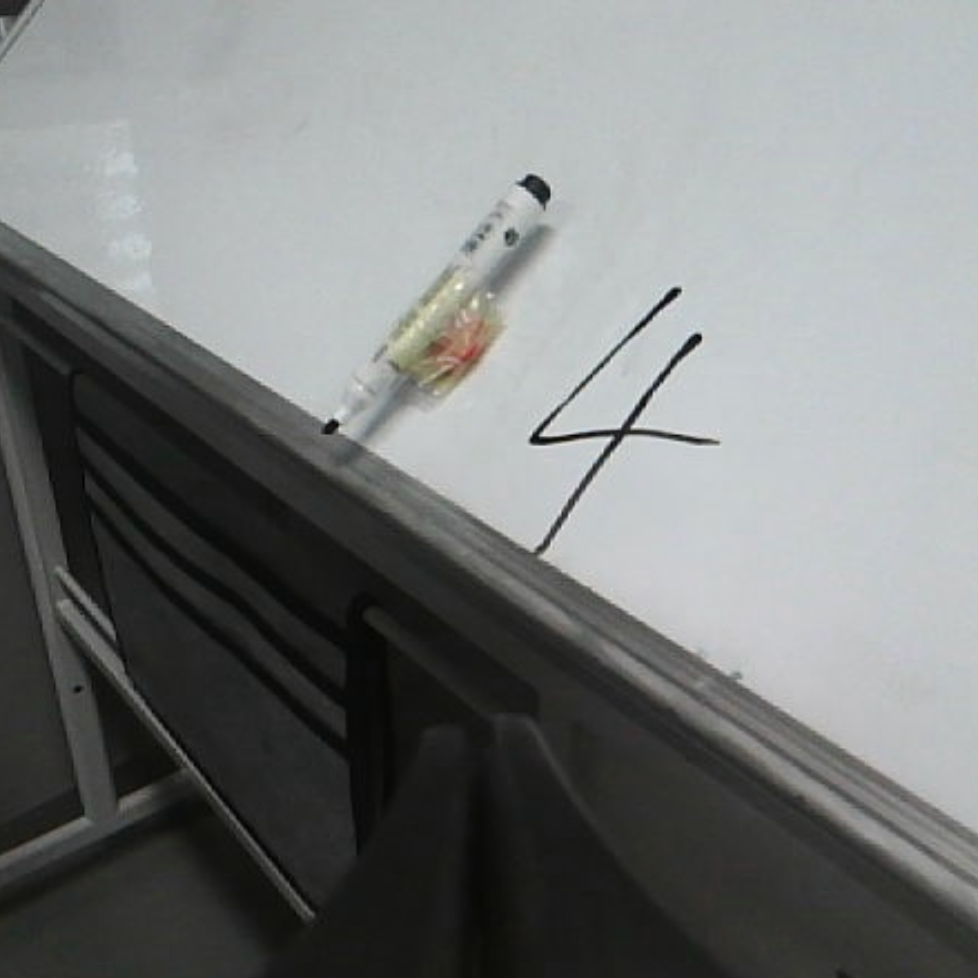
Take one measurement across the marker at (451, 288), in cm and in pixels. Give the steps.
Actual span ≈ 13.5 cm
Opposite edges: (327, 432), (544, 182)
Span in the image = √((544 - 327)² + (432 - 182)²) = 331 px
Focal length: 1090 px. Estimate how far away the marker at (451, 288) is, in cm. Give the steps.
Depth = focal length × actual span / span in the image = 1090 × 13.5 / 331 = 44.5 cm
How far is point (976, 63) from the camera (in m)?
0.360
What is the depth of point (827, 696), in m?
0.300
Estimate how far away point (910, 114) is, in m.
0.367
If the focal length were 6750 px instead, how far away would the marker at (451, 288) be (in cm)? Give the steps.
Depth = focal length × actual span / span in the image = 6750 × 13.5 / 331 = 275.3 cm
